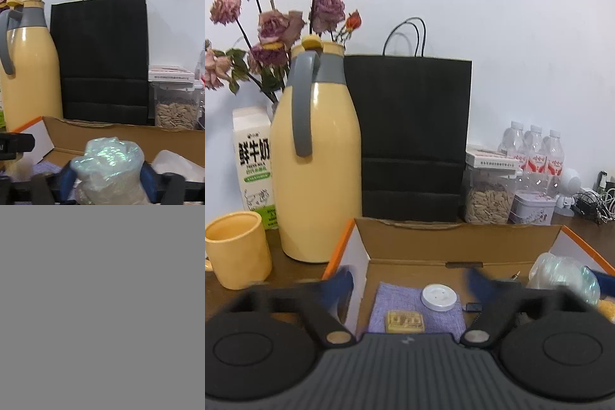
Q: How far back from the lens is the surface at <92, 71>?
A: 48.1 cm
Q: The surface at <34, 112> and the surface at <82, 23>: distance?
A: 24.5 cm
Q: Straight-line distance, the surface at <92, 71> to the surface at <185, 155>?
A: 29.2 cm
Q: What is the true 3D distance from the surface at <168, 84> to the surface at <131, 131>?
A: 15.1 cm
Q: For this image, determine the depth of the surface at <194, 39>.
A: 49.7 cm
